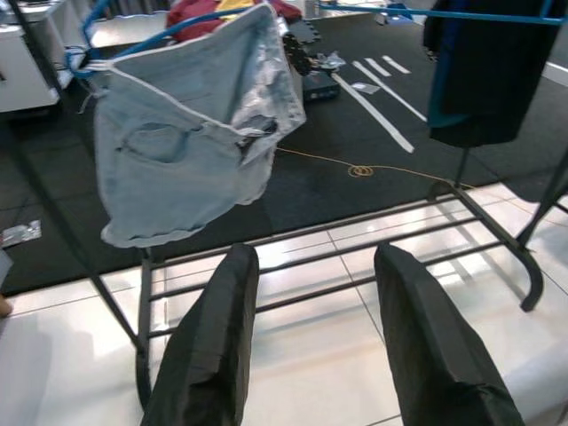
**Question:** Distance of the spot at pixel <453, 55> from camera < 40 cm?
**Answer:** No.

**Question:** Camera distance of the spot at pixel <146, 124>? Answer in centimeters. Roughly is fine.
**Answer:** 39 cm.

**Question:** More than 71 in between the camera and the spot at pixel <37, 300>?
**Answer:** No.

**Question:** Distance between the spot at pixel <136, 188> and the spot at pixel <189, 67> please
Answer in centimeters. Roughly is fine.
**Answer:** 16 cm.

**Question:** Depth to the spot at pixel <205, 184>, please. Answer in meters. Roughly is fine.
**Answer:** 0.50 m.

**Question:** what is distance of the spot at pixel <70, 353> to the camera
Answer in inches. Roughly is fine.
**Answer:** 36 in.

